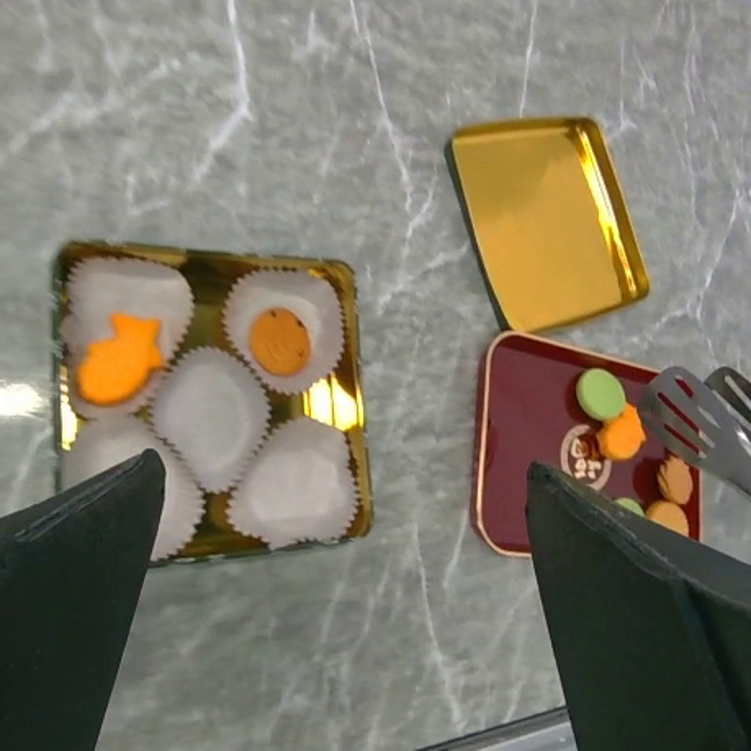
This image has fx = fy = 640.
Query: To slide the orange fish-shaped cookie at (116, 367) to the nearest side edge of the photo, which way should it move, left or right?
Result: Left.
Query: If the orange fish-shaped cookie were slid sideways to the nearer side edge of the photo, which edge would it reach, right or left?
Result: Left.
